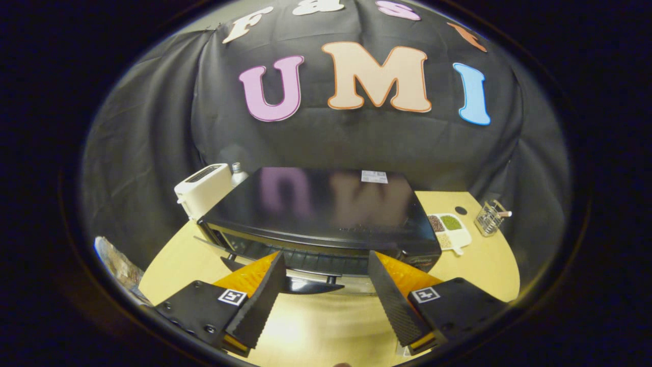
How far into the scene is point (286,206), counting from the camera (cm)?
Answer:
The depth is 22.6 cm.
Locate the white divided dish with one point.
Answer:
(451,231)
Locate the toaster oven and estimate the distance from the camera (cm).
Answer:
(326,214), 20.7 cm
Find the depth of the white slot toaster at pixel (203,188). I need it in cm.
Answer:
Maybe 40.5 cm.
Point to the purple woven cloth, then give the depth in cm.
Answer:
No purple woven cloth in view, so I can't say.
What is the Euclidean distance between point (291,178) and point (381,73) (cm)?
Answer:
Somewhere around 49.7 cm.
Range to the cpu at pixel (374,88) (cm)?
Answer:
I can't see the cpu here.
